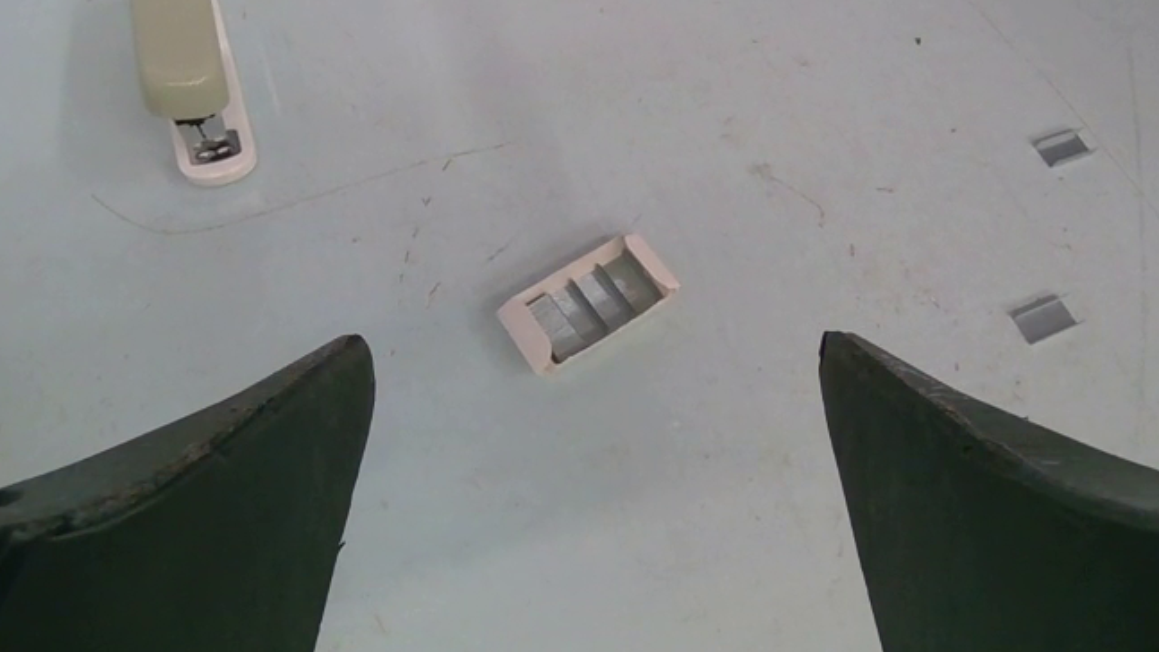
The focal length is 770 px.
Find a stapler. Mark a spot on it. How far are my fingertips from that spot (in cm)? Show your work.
Where the fingertips would meet: pixel (595, 352), depth ~ 14.9 cm
Stapler: pixel (185, 65), depth ~ 27.1 cm
Forward = object depth - fingertip depth = 27.1 - 14.9 = 12.2 cm
Right of the fingertips ~ -14.7 cm
Down from the fingertips ~ -8.7 cm
Straight-line distance = sqrt(forward**2 + right**2 + down**2) = sqrt(12.2**2 + (-14.7)**2 + (-8.7)**2) = 21.0 cm
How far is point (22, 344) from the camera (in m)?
0.275
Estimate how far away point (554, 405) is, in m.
0.284
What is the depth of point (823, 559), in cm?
26.9
